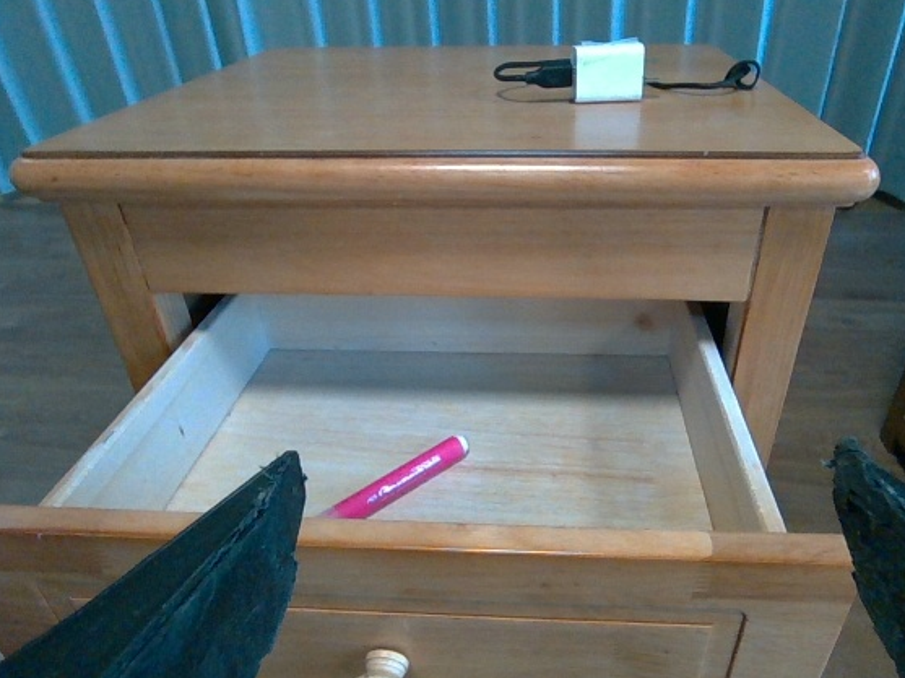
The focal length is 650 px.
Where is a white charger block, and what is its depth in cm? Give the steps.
Location: (610, 67)
Endpoints: (575, 73), (644, 69)
Span in the image = sqrt((644 - 575)^2 + (73 - 69)^2) = 69 px
Physical span: about 4.8 cm
Depth = focal length * physical span / span in the image = 650 * 4.8 / 69 = 45.2 cm
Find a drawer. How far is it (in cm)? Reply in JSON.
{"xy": [603, 558], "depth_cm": 23.8}
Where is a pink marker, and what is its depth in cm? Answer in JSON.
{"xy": [423, 469], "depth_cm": 41.6}
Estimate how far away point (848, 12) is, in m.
1.430
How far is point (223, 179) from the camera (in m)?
0.350
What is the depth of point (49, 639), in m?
0.063
